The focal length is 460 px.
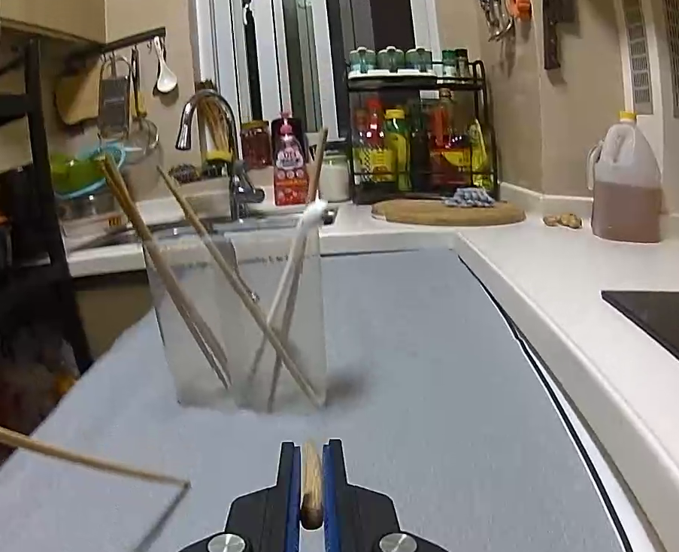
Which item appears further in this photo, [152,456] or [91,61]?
[91,61]

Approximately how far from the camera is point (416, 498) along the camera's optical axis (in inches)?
10.44

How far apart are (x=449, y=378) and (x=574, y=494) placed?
176mm

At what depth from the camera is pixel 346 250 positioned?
0.858 meters

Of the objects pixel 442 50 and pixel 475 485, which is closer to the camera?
pixel 475 485

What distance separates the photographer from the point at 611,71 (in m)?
0.823

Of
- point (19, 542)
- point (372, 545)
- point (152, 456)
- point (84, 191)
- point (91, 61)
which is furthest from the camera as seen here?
point (91, 61)

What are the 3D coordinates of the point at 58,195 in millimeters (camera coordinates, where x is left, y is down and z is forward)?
(816, -268, 1169)

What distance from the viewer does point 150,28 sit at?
1274mm

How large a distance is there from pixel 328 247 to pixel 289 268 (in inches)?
19.69

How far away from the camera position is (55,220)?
83.2 cm

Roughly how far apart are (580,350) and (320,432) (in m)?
0.220

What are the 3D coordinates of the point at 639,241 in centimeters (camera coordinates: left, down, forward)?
(-57.1, -8.6, 74.8)

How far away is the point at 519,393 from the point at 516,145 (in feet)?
2.814

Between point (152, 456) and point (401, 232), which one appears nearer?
point (152, 456)

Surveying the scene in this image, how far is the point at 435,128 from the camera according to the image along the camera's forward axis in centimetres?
121.6

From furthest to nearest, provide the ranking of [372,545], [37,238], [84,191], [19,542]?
[84,191] > [37,238] > [19,542] > [372,545]

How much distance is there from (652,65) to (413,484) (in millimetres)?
946

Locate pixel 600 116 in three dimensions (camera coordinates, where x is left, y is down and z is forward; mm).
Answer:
(-568, -368, 853)

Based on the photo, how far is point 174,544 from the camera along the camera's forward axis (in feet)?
0.750

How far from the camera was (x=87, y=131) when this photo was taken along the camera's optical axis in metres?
1.362

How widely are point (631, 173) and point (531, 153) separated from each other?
27.3 cm

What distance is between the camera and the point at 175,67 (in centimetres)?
131.4
